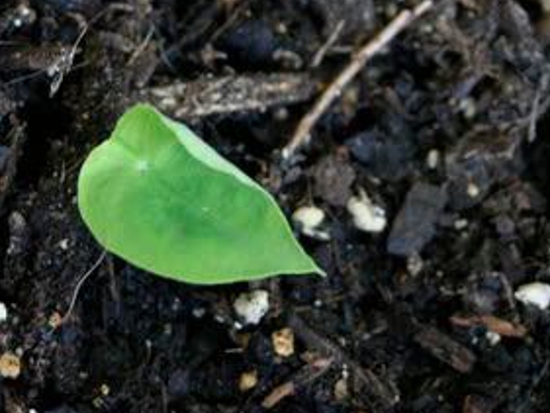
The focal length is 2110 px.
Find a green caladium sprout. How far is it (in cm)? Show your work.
Pixel: (183, 206)
Edges: (89, 157), (320, 275)
Apparent span = sqrt((320 - 89)^2 + (275 - 157)^2) = 259 px
Actual span: about 3.2 cm
Distance = focal length * actual span / apparent span = 2110 * 3.2 / 259 = 26.1 cm
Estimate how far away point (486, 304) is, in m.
0.29
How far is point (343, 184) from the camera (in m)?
0.29
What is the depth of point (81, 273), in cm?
27.6
